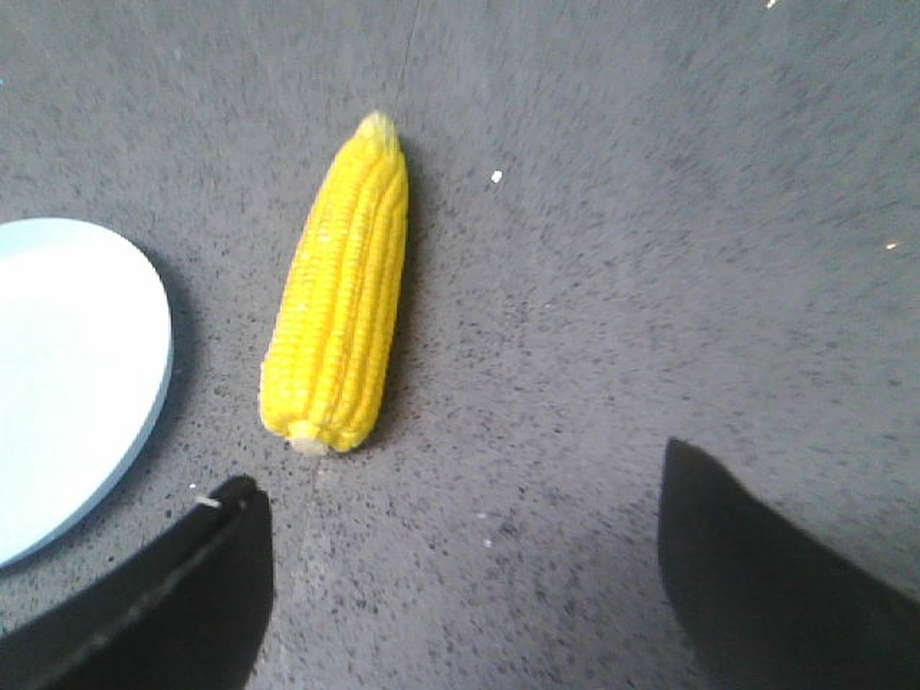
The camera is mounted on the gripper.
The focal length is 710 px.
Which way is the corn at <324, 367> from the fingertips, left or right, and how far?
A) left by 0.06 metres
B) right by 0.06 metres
A
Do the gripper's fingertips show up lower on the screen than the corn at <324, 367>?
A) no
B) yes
B
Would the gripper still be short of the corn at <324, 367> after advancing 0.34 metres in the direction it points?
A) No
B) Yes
A
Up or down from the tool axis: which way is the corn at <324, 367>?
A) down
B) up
A
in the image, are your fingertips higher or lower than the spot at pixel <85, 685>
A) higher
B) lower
A
